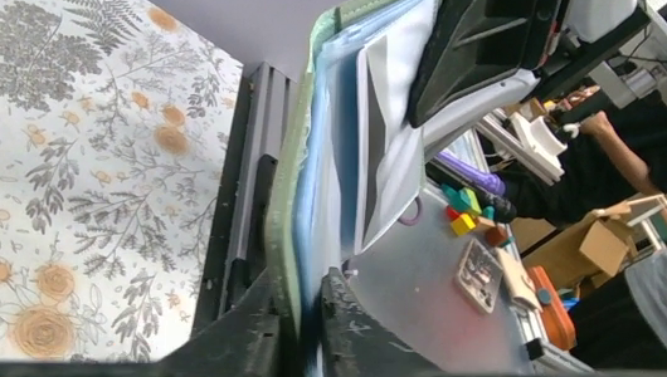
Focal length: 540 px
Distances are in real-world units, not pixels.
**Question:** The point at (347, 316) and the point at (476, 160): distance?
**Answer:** 114 centimeters

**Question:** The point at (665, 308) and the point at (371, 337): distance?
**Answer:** 176 centimeters

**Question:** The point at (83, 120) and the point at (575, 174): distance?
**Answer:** 158 centimeters

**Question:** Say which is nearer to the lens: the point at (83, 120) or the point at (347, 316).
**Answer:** the point at (347, 316)

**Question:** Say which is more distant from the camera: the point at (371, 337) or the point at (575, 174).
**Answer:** the point at (575, 174)

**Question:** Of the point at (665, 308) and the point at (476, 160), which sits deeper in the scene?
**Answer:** the point at (665, 308)

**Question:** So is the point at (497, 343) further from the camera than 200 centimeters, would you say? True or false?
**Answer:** false

